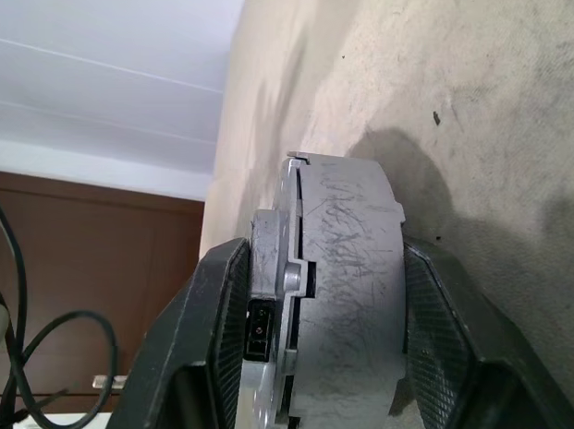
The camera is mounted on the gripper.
* **camera depth of the motor housing at 272,286:** 9.0 cm
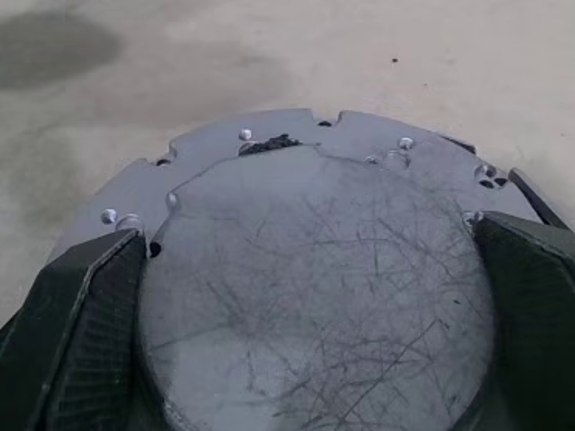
* **camera depth of the lid at 320,320:** 9.3 cm
